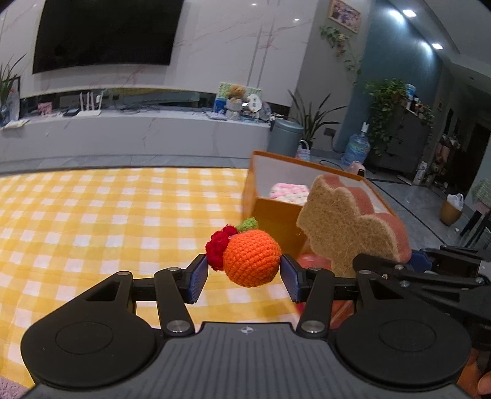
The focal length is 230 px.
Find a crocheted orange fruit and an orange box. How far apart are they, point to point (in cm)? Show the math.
Crocheted orange fruit: at (251, 255), depth ≈ 13.5 cm
Orange box: at (275, 216), depth ≈ 34.3 cm
Offset across the image ≈ 4.3 cm
Depth offset = 34.3 - 13.5 = 20.8 cm
Distance = sqrt(offset across the image^2 + depth offset^2) = sqrt(4.3^2 + 20.8^2) = 21.2 cm
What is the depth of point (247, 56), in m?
1.672
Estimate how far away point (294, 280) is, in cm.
11.0
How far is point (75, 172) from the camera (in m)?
0.480
